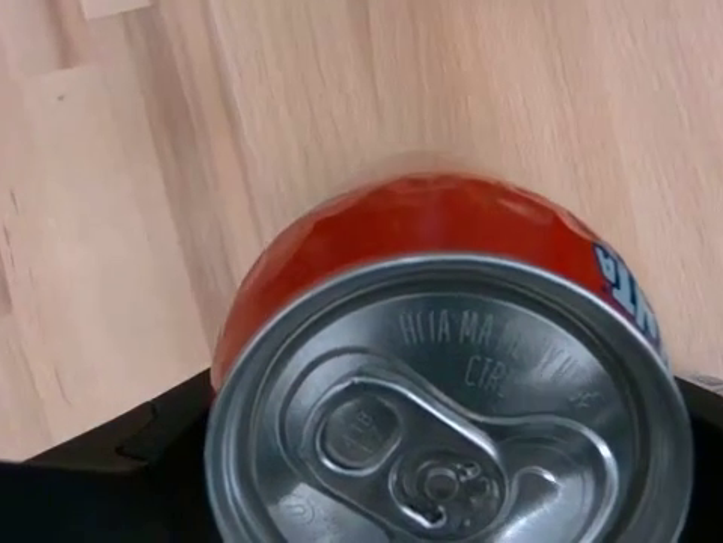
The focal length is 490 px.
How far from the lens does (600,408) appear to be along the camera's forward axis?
0.218ft

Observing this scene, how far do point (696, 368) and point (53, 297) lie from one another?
1.158 feet

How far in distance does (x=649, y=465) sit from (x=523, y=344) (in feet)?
0.087

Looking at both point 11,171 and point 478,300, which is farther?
point 11,171

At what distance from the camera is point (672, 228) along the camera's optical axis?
0.595ft

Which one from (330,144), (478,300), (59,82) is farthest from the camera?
(59,82)

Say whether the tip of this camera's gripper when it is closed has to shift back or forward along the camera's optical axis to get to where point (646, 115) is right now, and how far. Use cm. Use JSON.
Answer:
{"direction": "forward", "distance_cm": 7.0}

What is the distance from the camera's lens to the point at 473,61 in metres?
0.175

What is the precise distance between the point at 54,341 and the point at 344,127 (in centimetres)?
25.5

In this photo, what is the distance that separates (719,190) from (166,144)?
0.298 metres

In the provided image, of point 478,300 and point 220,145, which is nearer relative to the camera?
point 478,300

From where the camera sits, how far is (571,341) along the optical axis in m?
0.065

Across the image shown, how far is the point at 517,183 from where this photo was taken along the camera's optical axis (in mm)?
178

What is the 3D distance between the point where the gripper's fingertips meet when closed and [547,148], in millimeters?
109

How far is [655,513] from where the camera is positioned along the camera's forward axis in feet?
0.226

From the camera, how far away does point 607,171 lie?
17.9 cm

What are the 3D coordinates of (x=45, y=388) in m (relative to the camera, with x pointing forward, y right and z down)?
(0.317, -0.202, 0.075)

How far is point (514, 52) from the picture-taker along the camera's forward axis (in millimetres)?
176

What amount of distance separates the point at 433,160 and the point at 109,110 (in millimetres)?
237

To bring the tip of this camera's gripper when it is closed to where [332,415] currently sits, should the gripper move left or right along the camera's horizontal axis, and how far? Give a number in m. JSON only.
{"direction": "left", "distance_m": 0.019}

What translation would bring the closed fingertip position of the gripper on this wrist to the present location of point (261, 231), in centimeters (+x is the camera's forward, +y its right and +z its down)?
(21.0, -7.9, -4.5)

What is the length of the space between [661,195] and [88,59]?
33.0cm

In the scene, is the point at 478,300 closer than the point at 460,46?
Yes

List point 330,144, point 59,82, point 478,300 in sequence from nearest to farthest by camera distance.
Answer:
1. point 478,300
2. point 330,144
3. point 59,82

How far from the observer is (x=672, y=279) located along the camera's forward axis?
0.182 metres

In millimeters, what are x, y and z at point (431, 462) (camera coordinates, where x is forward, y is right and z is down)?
(67, 10, 26)

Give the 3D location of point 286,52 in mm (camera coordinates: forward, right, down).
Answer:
(172, -26, -77)
